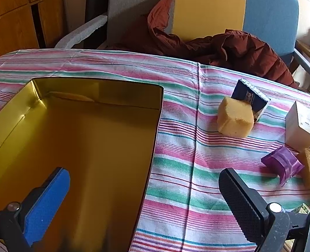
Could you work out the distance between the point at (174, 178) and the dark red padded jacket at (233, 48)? 53.6 centimetres
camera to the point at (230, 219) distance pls 18.5 centimetres
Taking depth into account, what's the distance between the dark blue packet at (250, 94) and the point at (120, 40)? 69.3 centimetres
